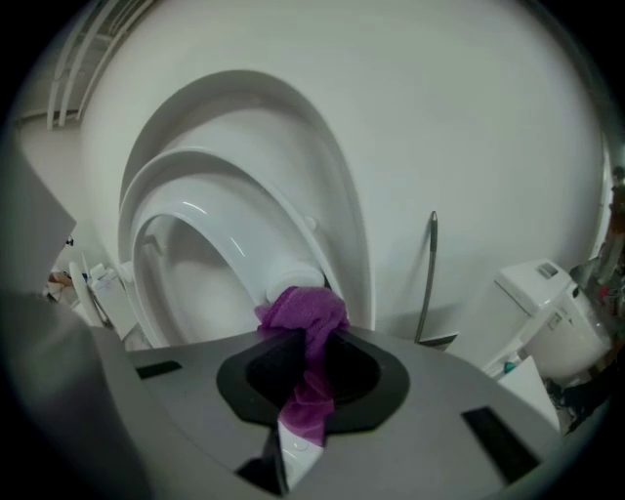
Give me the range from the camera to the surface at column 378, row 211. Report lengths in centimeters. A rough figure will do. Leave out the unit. 40
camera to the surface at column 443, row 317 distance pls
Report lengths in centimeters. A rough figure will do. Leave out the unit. 55
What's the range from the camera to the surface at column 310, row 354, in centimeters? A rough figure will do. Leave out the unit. 9
